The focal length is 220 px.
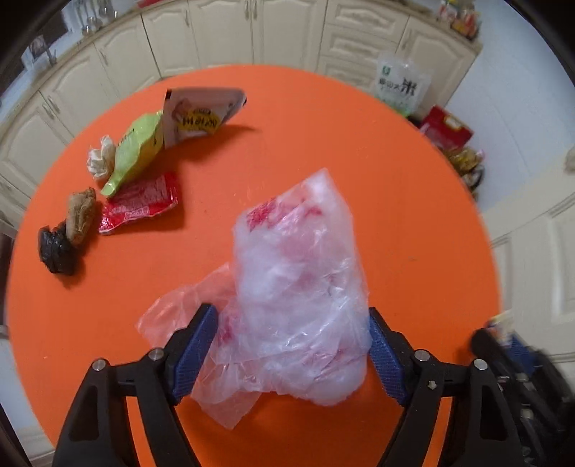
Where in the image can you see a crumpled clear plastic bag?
[298,283]

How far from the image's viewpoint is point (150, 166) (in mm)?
166

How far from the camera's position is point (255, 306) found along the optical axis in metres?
0.114

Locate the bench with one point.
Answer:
(323,143)

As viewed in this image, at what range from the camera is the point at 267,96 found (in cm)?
19.8

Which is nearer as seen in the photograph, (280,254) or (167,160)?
(280,254)

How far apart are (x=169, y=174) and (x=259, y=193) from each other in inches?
3.01

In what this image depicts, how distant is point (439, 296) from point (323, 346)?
106 mm

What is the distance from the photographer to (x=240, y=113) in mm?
188

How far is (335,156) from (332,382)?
16.5cm

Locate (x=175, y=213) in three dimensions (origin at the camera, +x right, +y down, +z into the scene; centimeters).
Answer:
(-8.4, -2.9, 15.3)

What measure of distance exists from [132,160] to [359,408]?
24.4 cm

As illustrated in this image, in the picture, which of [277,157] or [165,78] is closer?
[277,157]

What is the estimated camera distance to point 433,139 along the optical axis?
836 mm

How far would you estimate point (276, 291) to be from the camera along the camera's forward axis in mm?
114

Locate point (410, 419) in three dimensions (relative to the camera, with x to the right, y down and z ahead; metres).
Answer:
(0.037, 0.051, 0.048)

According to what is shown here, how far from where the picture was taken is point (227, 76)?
21.2 cm

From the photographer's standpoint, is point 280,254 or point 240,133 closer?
point 280,254

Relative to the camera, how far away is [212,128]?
171mm

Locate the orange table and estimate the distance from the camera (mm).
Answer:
(395, 200), 166 mm
